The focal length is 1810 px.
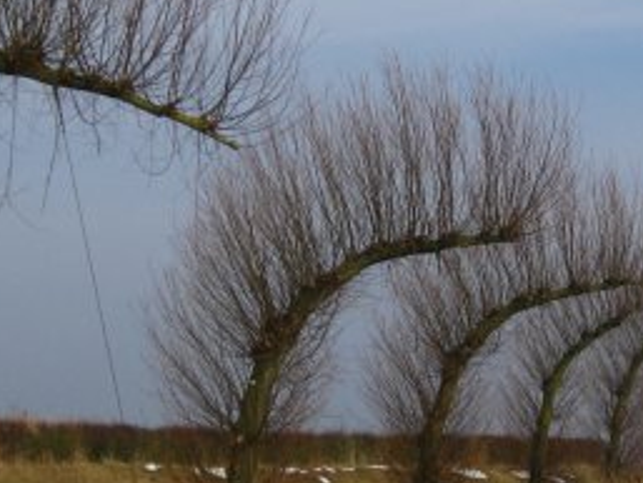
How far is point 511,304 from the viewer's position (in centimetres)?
3057

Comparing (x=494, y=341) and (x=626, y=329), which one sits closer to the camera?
(x=494, y=341)

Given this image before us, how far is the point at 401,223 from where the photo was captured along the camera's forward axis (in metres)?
23.9

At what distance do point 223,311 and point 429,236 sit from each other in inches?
132

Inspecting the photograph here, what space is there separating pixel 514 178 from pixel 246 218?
526cm

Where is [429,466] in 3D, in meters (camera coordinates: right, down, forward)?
(1.67, 3.48, 27.95)

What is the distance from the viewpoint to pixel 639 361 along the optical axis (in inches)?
1780

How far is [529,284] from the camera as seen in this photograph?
32.4 m

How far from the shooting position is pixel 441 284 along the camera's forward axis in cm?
3022

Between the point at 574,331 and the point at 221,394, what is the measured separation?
19.5 meters

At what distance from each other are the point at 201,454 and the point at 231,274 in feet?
7.33

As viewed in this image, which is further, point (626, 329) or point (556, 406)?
point (626, 329)

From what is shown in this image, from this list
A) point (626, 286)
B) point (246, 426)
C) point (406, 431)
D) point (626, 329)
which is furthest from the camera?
point (626, 329)

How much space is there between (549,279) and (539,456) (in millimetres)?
4257

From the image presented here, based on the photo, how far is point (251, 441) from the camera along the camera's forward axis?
2096 centimetres

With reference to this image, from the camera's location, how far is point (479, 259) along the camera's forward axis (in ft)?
102

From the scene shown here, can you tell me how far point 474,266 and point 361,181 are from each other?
25.8ft

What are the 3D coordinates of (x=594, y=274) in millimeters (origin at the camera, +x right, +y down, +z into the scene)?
(5329, 640, 35084)

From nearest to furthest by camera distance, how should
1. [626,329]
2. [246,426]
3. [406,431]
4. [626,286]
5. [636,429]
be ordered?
[246,426], [406,431], [626,286], [626,329], [636,429]

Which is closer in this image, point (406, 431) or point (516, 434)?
point (406, 431)

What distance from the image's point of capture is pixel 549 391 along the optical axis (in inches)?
1442

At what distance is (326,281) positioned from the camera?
21.8 meters

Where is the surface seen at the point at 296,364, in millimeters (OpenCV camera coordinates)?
(-302, 1505, 22270)
